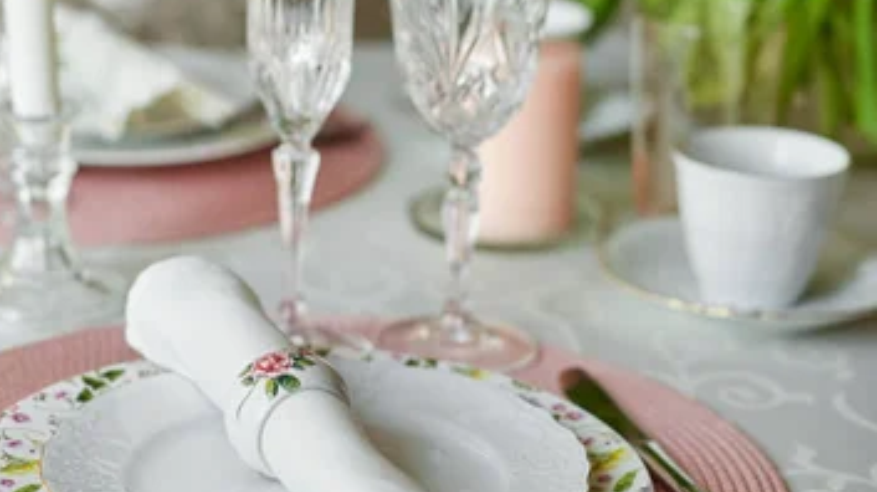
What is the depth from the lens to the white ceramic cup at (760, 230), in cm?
101.0
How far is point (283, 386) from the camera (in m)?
0.730
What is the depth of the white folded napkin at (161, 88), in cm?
127.2
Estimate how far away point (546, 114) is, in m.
1.161
